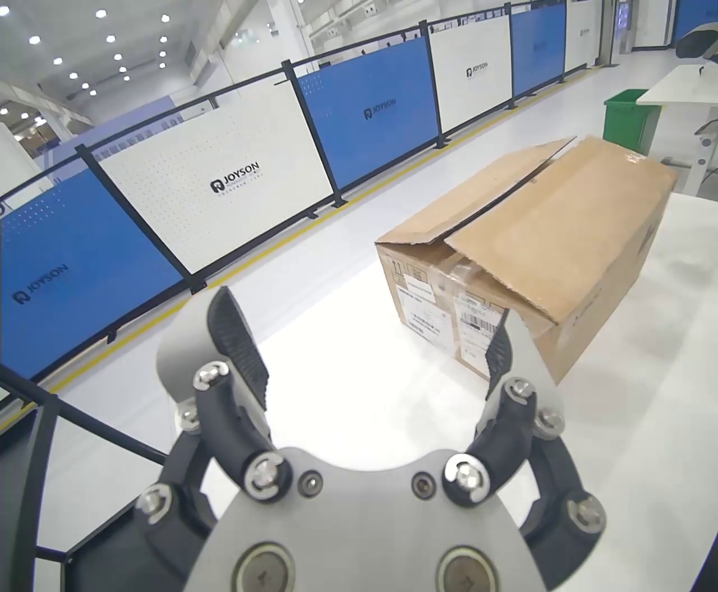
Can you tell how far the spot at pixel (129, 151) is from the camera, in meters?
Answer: 1.622 meters
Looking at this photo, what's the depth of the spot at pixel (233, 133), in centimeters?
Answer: 190.7 centimeters
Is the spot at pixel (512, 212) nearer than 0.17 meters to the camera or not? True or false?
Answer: False
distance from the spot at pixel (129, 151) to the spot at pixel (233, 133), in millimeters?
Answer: 676 millimeters
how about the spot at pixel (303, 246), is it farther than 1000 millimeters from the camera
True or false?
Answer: True
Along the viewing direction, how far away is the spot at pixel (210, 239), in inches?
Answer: 82.8 inches
